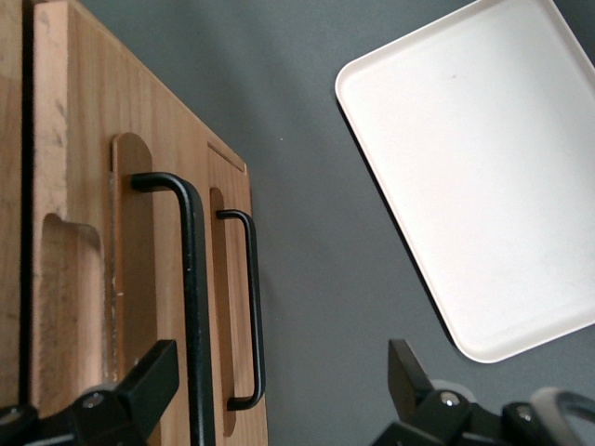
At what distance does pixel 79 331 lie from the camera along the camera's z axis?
15.9 cm

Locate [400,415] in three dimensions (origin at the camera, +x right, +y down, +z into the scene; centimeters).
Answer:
(3.3, 6.5, 11.9)

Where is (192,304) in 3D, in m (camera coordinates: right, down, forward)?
(-0.055, 0.041, 0.179)

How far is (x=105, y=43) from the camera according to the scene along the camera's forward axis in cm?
18.4

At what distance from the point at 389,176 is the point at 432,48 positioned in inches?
6.57

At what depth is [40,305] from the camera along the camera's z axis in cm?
13.8

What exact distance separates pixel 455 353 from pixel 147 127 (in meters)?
0.386

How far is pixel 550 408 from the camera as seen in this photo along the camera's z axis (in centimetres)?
38.6

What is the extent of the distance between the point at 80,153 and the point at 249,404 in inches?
9.05

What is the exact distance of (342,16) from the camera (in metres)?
0.455

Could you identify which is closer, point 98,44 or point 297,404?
point 98,44

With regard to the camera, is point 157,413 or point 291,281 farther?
point 291,281

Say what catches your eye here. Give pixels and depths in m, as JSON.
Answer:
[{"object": "matching thin black handle", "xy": [254, 307], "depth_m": 0.303}]

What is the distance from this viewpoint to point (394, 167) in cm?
42.8

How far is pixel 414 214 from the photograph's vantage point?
42.0cm

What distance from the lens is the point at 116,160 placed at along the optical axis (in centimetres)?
18.0

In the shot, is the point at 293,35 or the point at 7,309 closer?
the point at 7,309

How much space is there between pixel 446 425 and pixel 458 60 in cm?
45.0
